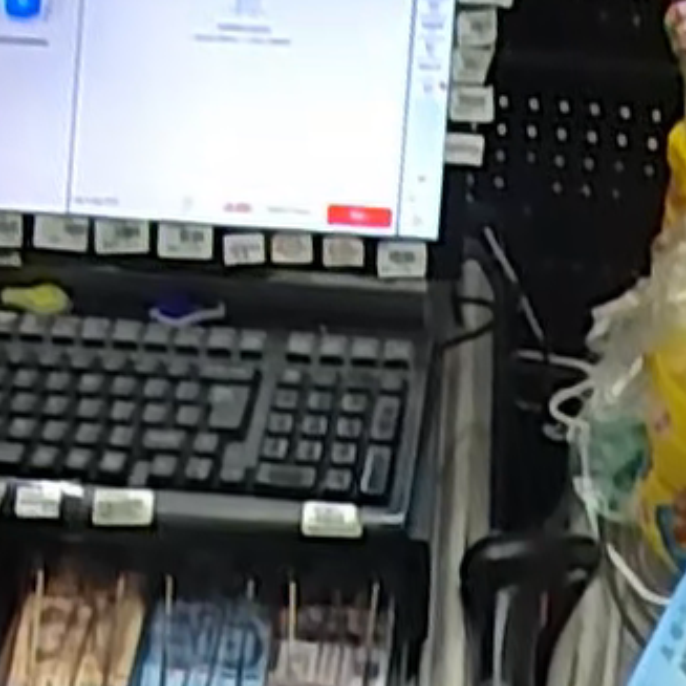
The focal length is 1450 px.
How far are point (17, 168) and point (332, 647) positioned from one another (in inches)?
13.60

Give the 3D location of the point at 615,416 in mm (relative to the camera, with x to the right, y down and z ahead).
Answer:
(180, 49, 949)

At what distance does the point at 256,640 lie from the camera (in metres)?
0.822

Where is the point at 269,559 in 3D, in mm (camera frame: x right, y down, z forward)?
(-40, 119, 795)

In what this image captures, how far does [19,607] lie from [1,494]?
0.081m

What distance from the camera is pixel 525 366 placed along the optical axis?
3.813 feet

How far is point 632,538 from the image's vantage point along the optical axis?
0.908 meters

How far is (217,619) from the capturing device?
0.827 meters

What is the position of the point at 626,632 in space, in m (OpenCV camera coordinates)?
(0.171, 0.175, 0.861)

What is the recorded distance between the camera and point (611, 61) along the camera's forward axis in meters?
1.189

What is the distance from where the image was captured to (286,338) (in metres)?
0.873

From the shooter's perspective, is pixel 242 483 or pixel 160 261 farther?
pixel 160 261

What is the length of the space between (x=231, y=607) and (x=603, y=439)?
0.905 ft

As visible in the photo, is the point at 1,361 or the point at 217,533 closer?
the point at 217,533

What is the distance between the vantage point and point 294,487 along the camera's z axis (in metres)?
0.785

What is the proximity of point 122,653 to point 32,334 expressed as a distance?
20.7 cm

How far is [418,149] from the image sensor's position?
85.2 centimetres

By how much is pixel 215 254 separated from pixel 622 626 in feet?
1.089

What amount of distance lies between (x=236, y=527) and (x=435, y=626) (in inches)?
5.56

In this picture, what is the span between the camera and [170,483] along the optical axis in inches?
31.28
